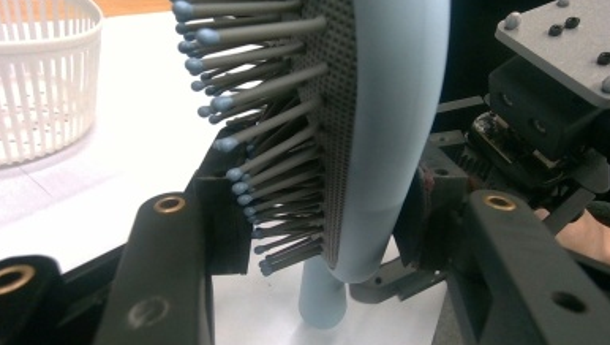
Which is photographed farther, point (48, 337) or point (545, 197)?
point (545, 197)

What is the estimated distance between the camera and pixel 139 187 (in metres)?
0.263

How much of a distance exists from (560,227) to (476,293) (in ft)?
0.363

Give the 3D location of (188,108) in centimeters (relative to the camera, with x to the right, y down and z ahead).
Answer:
(-12.2, -6.7, 35.7)

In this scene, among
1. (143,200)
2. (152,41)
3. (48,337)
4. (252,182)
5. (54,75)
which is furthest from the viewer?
(152,41)

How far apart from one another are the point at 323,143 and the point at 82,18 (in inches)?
10.64

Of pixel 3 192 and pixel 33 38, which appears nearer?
pixel 3 192

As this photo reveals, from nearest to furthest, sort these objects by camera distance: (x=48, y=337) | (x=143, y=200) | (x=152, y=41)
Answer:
(x=48, y=337) < (x=143, y=200) < (x=152, y=41)

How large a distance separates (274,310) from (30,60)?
214 millimetres

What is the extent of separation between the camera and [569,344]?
1.84 inches

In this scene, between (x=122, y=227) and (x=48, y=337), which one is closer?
(x=48, y=337)

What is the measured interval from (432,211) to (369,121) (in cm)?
3.2

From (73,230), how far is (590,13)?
0.989 feet

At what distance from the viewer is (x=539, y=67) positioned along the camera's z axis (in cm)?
14.6

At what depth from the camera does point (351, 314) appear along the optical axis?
25.5 centimetres

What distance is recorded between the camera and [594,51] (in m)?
0.137

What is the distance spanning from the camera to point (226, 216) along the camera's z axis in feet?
0.277

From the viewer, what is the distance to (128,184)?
10.29 inches

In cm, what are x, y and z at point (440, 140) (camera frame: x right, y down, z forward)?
(7.4, -1.8, 19.0)

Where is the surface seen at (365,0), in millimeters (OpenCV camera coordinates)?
(10, -28, 55)

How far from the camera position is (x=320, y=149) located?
0.082m

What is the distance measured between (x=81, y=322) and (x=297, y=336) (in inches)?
7.36

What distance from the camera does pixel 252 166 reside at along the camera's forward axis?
3.19 inches
